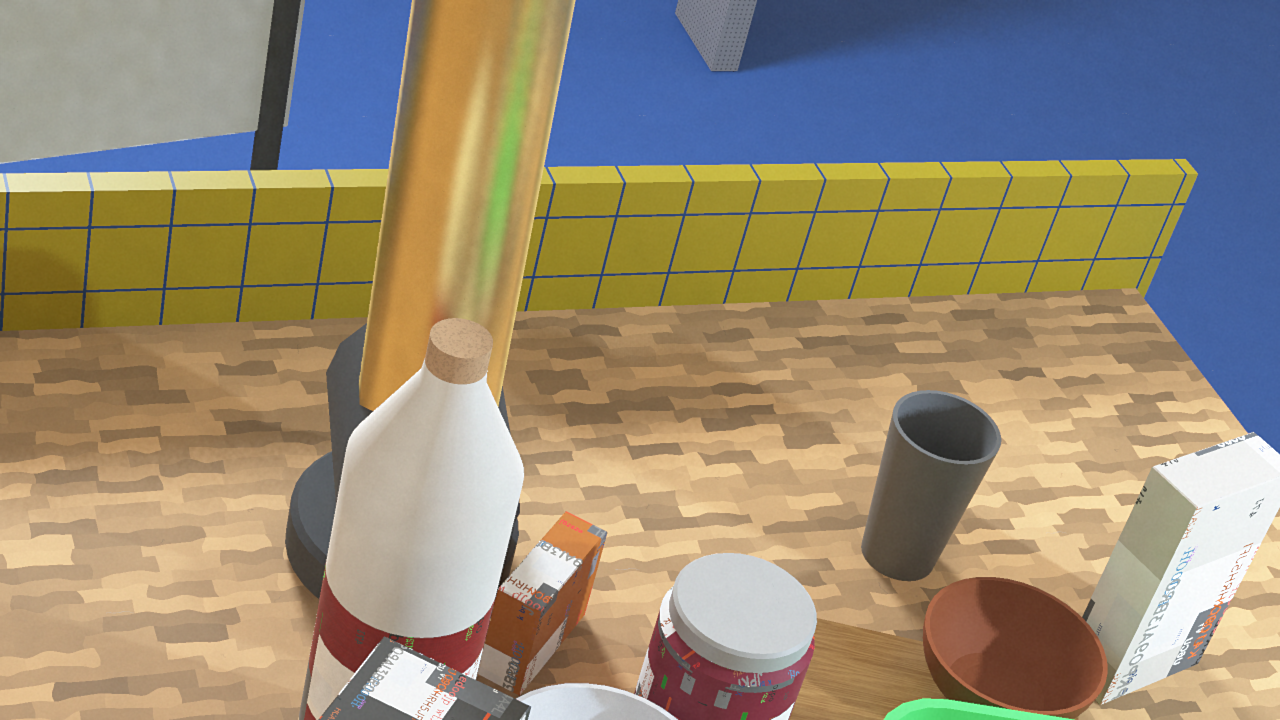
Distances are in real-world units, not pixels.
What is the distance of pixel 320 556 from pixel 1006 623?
1.422 feet

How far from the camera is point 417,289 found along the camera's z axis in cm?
122.2

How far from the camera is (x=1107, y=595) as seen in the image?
4.567 feet

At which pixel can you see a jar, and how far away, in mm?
[730,641], 1236 mm

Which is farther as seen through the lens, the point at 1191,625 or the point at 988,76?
the point at 988,76

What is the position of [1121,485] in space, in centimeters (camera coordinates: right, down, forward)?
(34.1, 8.9, 160.1)

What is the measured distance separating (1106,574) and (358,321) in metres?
0.535

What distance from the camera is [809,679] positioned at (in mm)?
1379

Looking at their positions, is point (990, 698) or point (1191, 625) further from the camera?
point (1191, 625)

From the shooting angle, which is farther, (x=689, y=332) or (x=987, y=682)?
(x=689, y=332)

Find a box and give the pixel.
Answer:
(1182, 560)

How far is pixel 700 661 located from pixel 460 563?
0.200m

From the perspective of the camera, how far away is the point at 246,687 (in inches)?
50.40

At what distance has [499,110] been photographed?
1.150m

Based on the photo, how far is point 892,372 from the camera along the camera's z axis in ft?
5.406

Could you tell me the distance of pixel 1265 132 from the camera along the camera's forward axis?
4.067m

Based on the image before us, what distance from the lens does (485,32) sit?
112.0 centimetres

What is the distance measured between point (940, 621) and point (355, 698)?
0.512m

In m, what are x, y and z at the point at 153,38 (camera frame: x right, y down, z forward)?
(-0.470, -0.311, 2.188)
